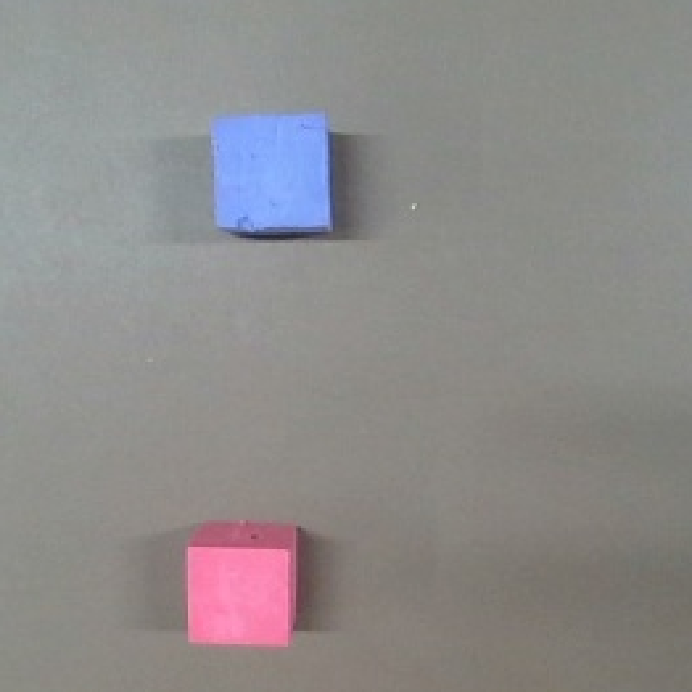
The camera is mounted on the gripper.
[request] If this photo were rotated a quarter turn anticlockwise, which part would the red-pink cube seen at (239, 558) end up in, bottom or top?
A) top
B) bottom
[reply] B
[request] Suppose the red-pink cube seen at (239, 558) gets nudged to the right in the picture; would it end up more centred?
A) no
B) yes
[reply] B
